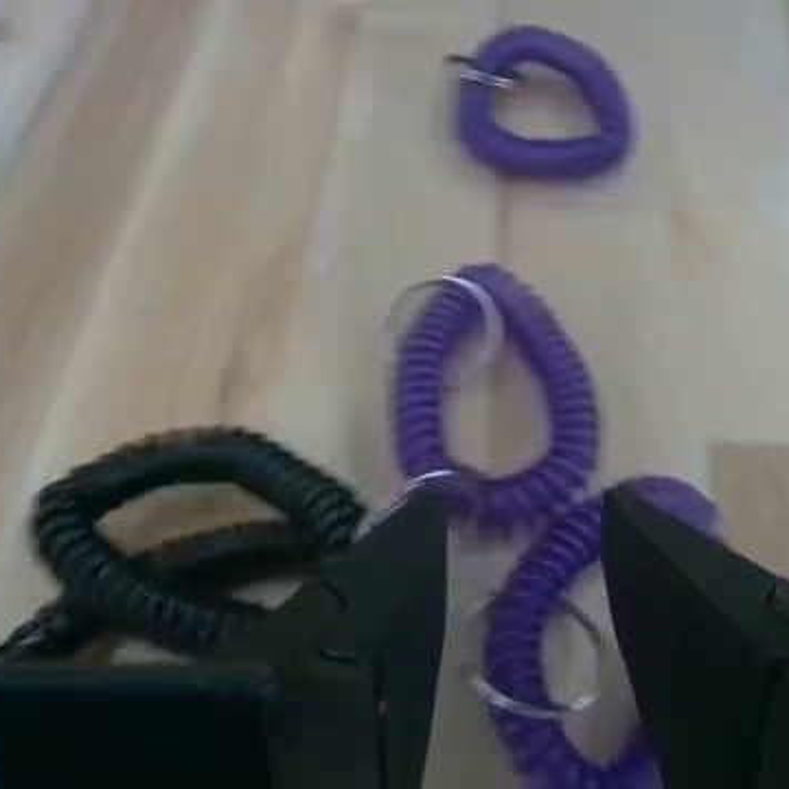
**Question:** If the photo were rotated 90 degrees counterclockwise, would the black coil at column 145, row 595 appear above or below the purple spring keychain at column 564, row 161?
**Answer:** below

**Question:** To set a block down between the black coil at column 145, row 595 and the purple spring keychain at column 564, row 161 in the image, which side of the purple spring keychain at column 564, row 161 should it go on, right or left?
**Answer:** left

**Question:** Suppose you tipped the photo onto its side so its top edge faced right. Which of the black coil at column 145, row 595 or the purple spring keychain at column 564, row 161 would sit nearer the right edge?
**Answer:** the purple spring keychain

